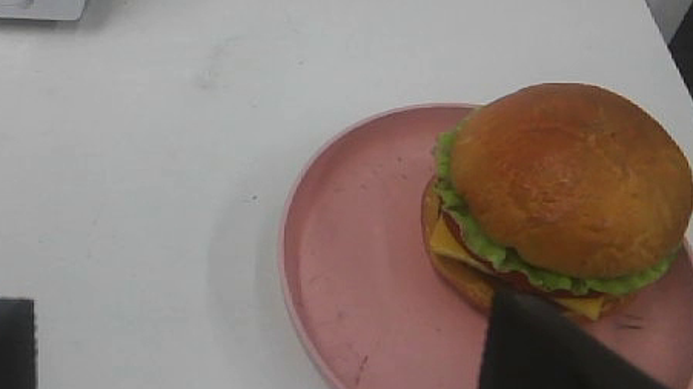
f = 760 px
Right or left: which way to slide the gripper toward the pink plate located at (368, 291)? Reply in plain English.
In this image, the pink plate located at (368, 291) sits on the gripper's right.
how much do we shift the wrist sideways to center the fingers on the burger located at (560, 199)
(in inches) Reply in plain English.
Taken left-right from the claw, the burger located at (560, 199) is located 5.0 in to the right.
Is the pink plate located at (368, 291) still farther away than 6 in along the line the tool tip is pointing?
yes
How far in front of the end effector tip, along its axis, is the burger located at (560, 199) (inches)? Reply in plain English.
The gripper's remaining advance to be level with the burger located at (560, 199) is 7.4 in.
